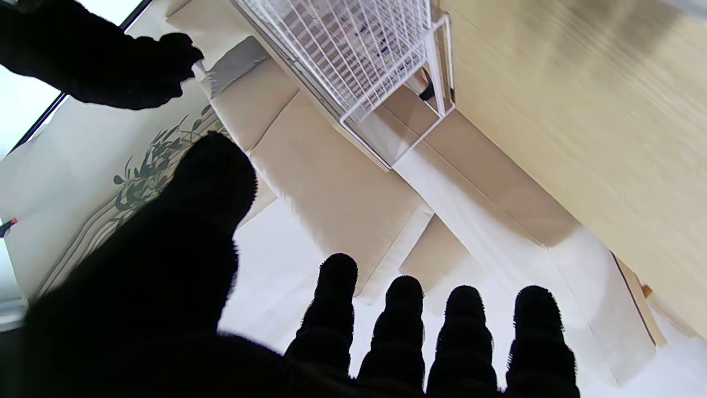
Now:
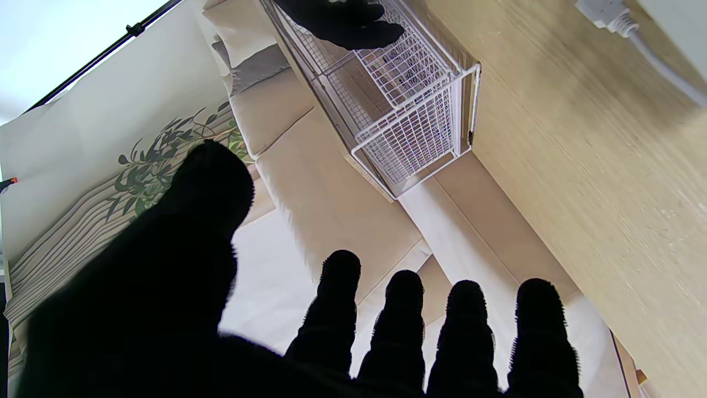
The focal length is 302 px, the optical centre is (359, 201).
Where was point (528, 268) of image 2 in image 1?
[529, 211]
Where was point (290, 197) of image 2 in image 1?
[289, 185]
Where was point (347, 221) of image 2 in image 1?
[347, 198]
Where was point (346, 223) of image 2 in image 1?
[347, 200]
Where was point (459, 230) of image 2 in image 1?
[456, 186]
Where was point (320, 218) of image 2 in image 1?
[321, 199]
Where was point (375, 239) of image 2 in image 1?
[378, 210]
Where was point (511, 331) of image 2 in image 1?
[520, 272]
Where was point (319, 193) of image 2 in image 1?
[316, 176]
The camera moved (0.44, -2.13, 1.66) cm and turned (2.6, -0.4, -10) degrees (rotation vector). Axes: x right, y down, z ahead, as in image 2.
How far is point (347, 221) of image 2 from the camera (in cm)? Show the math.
Match in image 1: (347, 198)
Lens distortion: small
Without the rotation = (347, 198) rotated by (-2.6, 0.4, 10) degrees = (349, 210)
Shift in y = 210 - 221 = -11 px
Pixels from centre = 210 - 201 = 9 px
Depth = (focal length · move down - pixels from centre · move ahead) / shift = (302 · (-2.13) - 9 · 1.66) / (-11) = (-643.26 - 14.94) / (-11) = -658.2 / (-11) = 59.8 cm
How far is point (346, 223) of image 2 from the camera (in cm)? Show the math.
Match in image 1: (347, 200)
Lens distortion: small
Without the rotation = (347, 200) rotated by (-2.6, 0.4, 10) degrees = (348, 212)
Shift in y = 212 - 223 = -11 px
Pixels from centre = 212 - 201 = 11 px
Depth = (focal length · move down - pixels from centre · move ahead) / shift = (302 · (-2.13) - 11 · 1.66) / (-11) = (-643.26 - 18.26) / (-11) = -661.52 / (-11) = 60.1 cm
